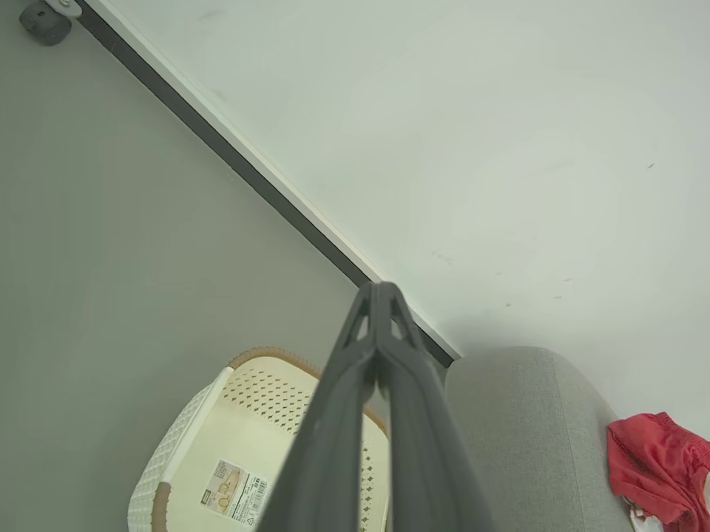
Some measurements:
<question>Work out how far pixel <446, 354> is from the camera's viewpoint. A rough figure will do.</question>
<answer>It's 0.87 metres away.</answer>
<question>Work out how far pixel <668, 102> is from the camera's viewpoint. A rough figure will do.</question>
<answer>It's 0.48 metres away.</answer>
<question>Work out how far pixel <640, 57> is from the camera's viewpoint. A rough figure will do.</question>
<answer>It's 0.46 metres away.</answer>
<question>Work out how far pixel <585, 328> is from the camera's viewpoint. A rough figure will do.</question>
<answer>It's 0.75 metres away.</answer>
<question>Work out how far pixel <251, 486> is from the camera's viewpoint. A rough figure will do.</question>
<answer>It's 0.49 metres away.</answer>
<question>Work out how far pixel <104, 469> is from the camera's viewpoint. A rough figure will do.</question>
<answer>It's 0.39 metres away.</answer>
